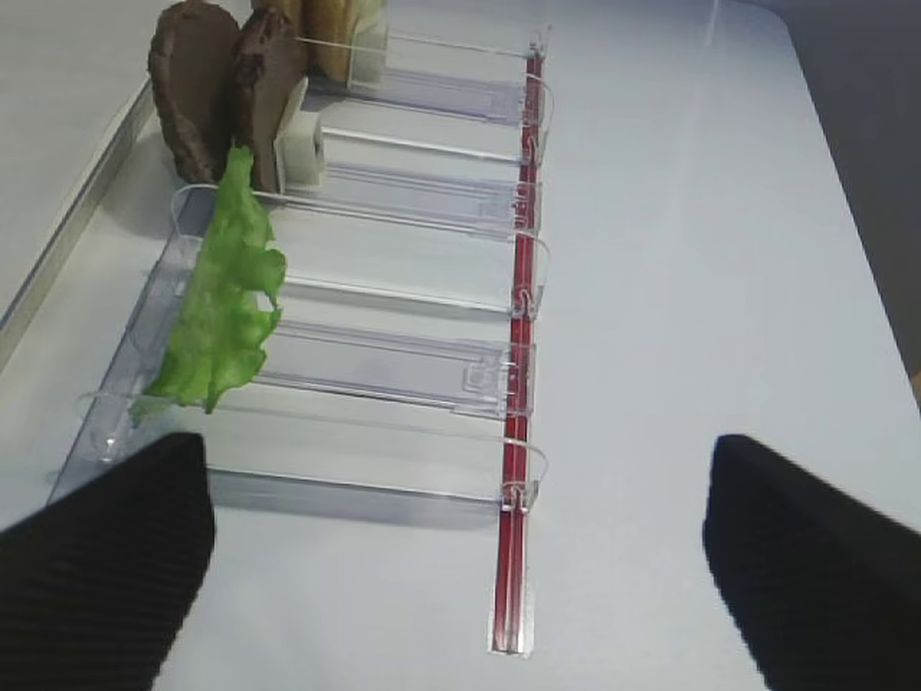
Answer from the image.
the red strip at pixel (517, 434) left or right of hand:
right
the red strip at pixel (517, 434) offset from fingertips along pointing direction (m):
0.18
